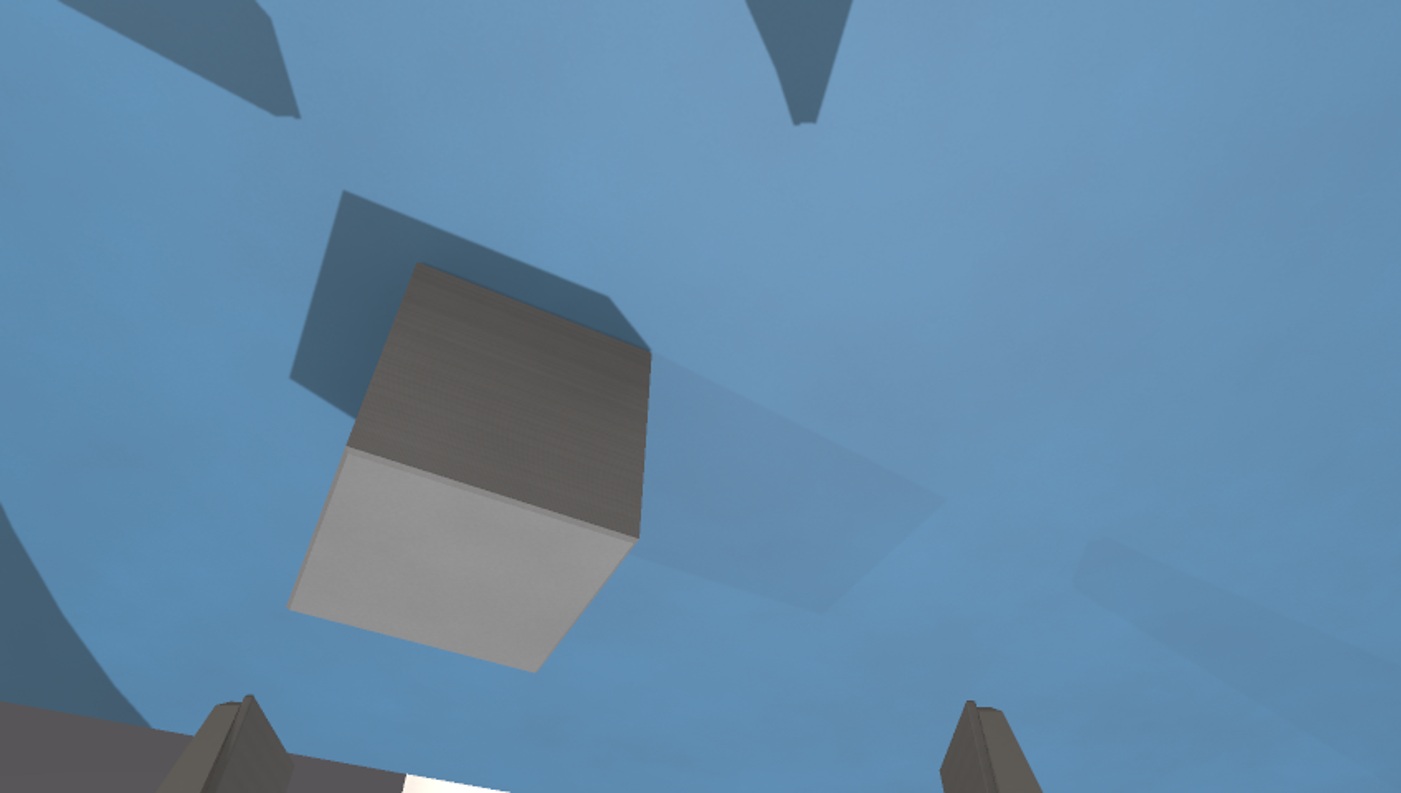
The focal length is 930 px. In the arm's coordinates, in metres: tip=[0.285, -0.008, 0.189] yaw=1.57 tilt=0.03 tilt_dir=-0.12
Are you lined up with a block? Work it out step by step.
Block: pixel (483, 478)
Spot straight below the gripper: (652, 240)
Offset right in the picture ≈ -0.029 m
Offset up in the picture ≈ -0.017 m
Picture right, in the arm's axes = (cos(yaw), sin(yaw)) = (cos(1.57), sin(1.57)) = (0.001, 1.000)
Picture up, in the arm's axes = (-sin(yaw), cos(yaw)) = (-1.000, 0.001)
Move = offset right * picture right + offset up * picture up = -0.029 * (0.001, 1.000) + (-0.017) * (-1.000, 0.001) = (0.017, -0.029) m
Goal = tip + move = (0.285, -0.008) + (0.017, -0.029) = (0.302, -0.037) m
Distance to move = sqrt(0.017^2 + (-0.029)^2) = 0.034 m
Lined up (within 0.02 m)? 0.034 >= 0.02, so no
